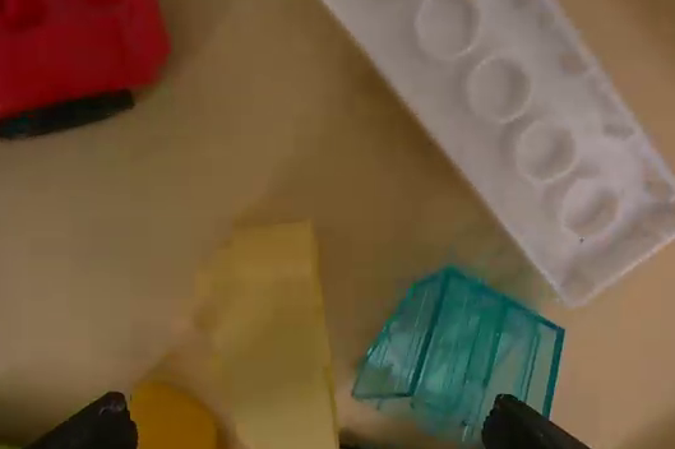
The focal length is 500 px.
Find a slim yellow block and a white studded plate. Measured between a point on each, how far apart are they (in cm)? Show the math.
Slim yellow block: pixel (274, 359), depth ≈ 9.5 cm
White studded plate: pixel (498, 91), depth ≈ 9.9 cm
Offset in the image plane ≈ 6.9 cm
Depth offset = 9.9 - 9.5 = 0.4 cm
Total distance = √(offset in the image plane² + depth offset²) = √(6.9² + 0.4²) = 6.9 cm
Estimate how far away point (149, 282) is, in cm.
12.5
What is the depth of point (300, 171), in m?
0.12
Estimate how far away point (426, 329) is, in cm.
11.2
